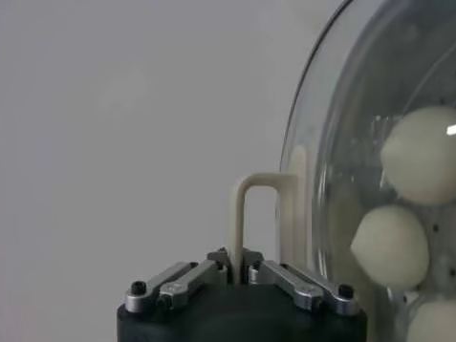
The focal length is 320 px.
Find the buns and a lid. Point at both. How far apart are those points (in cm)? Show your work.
Buns: at (430, 154), depth ≈ 21.6 cm
Lid: at (392, 144), depth ≈ 25.7 cm
Offset across the image ≈ 1.2 cm
Depth offset = 25.7 − 21.6 = 4.1 cm
Total distance = √(offset across the image² + depth offset²) = √(1.2² + 4.1²) = 4.3 cm
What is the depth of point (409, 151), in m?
0.226
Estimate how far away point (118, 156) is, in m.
0.523
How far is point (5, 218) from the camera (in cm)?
51.3
